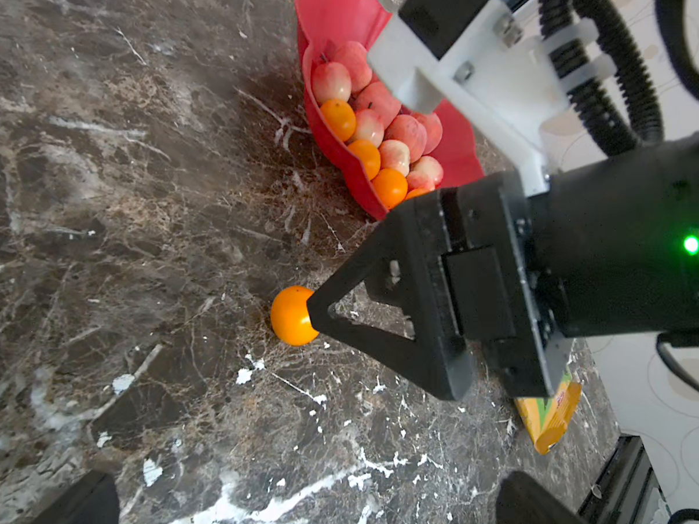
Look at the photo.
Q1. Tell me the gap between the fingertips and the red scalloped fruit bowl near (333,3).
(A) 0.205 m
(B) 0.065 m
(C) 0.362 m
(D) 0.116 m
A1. C

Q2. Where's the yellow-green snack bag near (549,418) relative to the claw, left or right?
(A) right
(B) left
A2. A

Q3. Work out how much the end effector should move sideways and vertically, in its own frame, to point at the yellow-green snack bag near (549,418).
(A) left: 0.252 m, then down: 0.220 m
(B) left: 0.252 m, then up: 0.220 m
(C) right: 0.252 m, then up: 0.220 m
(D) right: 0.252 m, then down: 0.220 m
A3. D

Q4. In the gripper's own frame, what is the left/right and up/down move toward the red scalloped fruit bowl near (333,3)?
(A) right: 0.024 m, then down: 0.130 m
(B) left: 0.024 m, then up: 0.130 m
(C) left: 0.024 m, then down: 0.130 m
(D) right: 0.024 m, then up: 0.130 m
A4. D

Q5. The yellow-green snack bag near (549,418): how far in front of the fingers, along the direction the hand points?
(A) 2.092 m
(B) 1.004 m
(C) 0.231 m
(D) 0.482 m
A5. C

